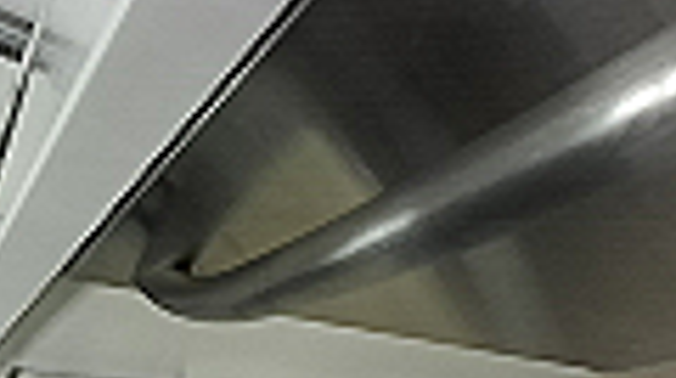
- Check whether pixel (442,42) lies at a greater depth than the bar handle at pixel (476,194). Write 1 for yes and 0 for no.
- 1
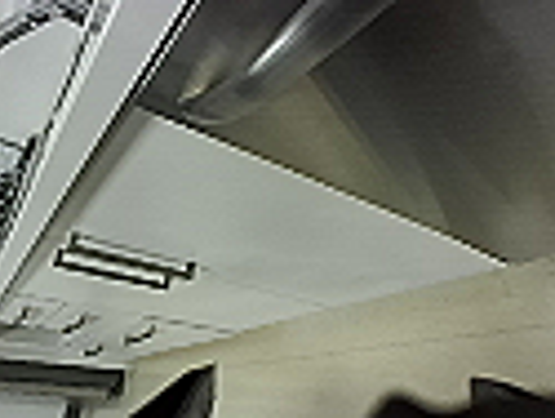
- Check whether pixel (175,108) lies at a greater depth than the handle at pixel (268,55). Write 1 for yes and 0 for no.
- 1
